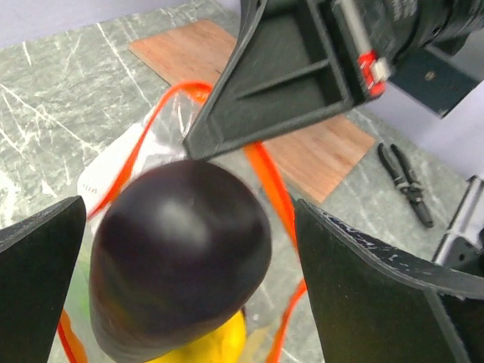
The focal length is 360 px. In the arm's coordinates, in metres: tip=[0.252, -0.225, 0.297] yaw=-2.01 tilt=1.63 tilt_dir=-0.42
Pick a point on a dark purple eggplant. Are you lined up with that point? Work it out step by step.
Dark purple eggplant: pixel (181, 247)
Spot straight below the gripper: (189, 206)
Error right in the picture ≈ -0.002 m
Error up in the picture ≈ -0.021 m
Picture right, in the arm's axes = (cos(yaw), sin(yaw)) = (cos(-2.01), sin(-2.01)) = (-0.425, -0.905)
Picture up, in the arm's axes = (-sin(yaw), cos(yaw)) = (0.905, -0.425)
Move = error right * picture right + error up * picture up = -0.002 * (-0.425, -0.905) + (-0.021) * (0.905, -0.425) = (-0.018, 0.011) m
New position = tip + move = (0.252, -0.225) + (-0.018, 0.011) = (0.234, -0.214) m
Length of the move = sqrt((-0.018)^2 + 0.011^2) = 0.021 m
Lined up (within 0.02 m)? 0.021 >= 0.02, so no
